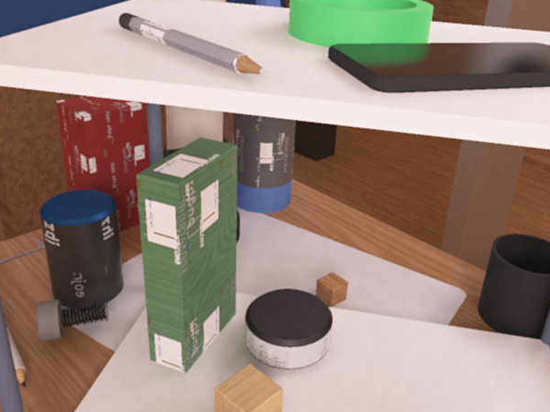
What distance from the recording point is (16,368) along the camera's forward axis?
52.7cm

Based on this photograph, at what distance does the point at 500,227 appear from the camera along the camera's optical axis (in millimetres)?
1933

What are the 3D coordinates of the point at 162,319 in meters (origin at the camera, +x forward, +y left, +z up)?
(0.507, 0.099, -0.100)

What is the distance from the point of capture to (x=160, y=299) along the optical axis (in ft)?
1.630

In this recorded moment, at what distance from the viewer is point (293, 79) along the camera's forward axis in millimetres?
279

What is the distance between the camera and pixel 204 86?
10.26 inches

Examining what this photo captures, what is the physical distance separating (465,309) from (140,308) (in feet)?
1.188

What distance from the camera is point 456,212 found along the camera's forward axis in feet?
5.590

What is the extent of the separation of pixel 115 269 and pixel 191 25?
0.322 m

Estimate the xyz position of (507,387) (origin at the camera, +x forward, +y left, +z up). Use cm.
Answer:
(51.9, -21.6, -16.8)

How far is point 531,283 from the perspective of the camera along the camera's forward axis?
0.560m

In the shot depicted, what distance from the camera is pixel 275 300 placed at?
0.566 m

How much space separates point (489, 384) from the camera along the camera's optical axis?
1.710ft

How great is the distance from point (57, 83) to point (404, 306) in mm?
473

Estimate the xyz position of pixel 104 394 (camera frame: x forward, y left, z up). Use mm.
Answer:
(502, 147, -162)
